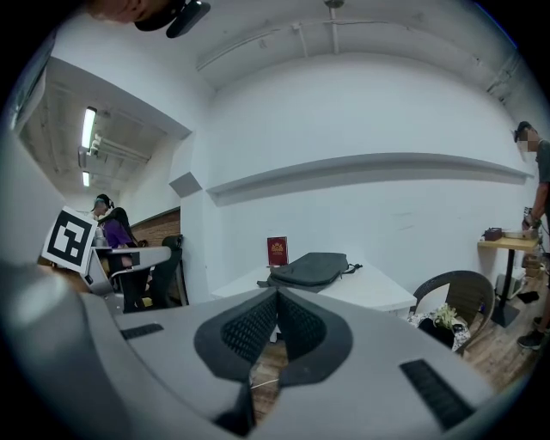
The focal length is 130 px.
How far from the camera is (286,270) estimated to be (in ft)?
2.37

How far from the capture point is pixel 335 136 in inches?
32.09

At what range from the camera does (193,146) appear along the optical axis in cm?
108.4

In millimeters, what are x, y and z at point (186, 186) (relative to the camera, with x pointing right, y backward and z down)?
(-942, -1191, -367)

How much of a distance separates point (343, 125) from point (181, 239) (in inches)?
74.05

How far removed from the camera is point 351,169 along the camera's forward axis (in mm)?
912

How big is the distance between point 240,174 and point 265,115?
2.071ft

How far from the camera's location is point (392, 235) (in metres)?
0.78

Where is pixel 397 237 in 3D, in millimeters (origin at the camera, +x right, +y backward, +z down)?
(908, -765, 120)

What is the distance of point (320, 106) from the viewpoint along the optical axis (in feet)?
2.83

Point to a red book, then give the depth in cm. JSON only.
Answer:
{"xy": [277, 251], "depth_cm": 103.0}

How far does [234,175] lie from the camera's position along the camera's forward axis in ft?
3.56

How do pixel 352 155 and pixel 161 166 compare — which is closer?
pixel 352 155

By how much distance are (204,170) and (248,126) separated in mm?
629

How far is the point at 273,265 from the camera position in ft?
3.38

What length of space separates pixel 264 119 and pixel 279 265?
1.31 meters

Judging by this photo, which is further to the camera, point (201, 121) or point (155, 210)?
point (155, 210)

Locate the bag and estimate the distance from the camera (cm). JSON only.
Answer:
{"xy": [311, 269], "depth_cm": 63.0}
